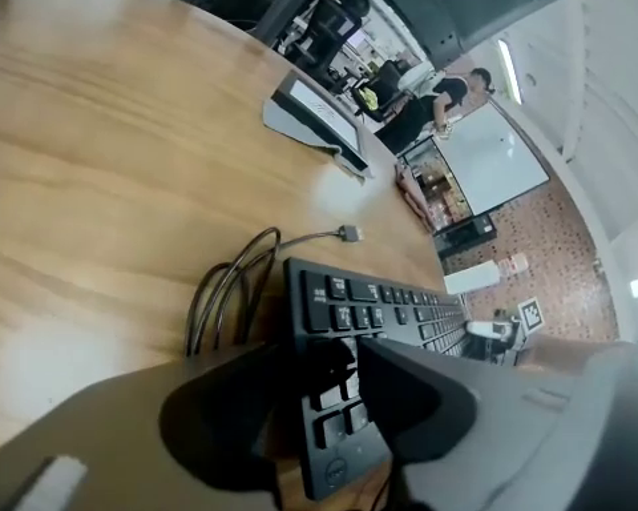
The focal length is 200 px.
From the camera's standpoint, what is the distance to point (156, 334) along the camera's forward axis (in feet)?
0.231

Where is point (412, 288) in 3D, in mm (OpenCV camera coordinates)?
(94, 33, 189)

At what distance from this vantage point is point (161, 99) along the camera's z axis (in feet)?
0.332

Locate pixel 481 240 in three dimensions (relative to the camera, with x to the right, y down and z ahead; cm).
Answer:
(237.5, -20.6, 242.8)

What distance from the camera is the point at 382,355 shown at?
2.95 inches

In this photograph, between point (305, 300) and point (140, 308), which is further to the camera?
point (305, 300)

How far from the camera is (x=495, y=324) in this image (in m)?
0.303

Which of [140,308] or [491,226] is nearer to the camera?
[140,308]

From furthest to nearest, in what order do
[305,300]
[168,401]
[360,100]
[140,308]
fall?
1. [360,100]
2. [305,300]
3. [140,308]
4. [168,401]

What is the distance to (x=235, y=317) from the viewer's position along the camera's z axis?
0.324ft

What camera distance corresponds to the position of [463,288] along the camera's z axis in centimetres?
239.6

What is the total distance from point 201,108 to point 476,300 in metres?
3.591

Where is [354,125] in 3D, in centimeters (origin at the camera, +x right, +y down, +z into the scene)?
(6.0, -22.3, 30.2)

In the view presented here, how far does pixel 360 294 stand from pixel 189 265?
4.05 inches

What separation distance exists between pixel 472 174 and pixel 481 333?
2177mm

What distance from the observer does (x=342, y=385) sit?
9.9 centimetres

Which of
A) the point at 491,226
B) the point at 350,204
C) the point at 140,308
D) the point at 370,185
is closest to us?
the point at 140,308

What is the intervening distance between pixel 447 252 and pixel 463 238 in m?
0.318

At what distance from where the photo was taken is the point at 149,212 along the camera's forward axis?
84 mm

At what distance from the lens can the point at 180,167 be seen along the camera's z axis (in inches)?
4.01

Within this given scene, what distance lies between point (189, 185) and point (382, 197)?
26.6 cm

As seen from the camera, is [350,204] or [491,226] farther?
[491,226]

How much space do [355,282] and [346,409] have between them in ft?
0.253
